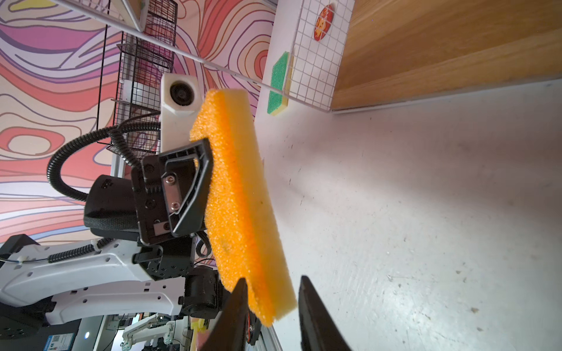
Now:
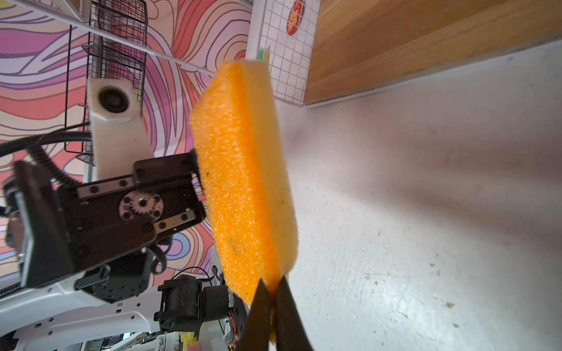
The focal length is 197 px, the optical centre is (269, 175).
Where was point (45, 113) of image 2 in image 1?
[80, 106]
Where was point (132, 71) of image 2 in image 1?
[160, 69]
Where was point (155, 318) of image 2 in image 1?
[179, 302]
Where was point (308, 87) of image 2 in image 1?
[336, 93]
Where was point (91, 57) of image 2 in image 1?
[123, 54]
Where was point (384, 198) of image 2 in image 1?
[411, 206]
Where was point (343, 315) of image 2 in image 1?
[364, 313]
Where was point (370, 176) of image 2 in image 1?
[397, 184]
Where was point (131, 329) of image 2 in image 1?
[156, 309]
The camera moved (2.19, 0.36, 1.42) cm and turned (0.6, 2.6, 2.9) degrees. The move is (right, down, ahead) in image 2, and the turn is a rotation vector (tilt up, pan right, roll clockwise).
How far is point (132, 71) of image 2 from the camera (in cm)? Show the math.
In image 1: (160, 69)
Lens distortion: small, but non-square pixels can throw off triangulation
Depth ≈ 54.3 cm
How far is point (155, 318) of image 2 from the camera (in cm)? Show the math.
In image 1: (179, 302)
Lens distortion: small, but non-square pixels can throw off triangulation
Depth ≈ 34.9 cm
